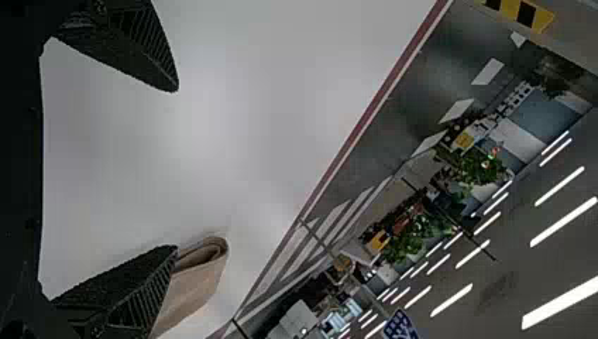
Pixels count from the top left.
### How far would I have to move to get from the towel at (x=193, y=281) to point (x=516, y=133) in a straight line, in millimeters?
Estimated: 12542 millimeters.

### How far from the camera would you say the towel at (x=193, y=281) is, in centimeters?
Maybe 52.6 centimeters.

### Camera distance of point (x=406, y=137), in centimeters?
It's about 494.7 centimeters away.

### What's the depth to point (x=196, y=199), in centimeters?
Close to 40.6 centimeters.

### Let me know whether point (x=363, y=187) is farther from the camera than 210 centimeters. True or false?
True

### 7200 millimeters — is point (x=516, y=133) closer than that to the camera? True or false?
False

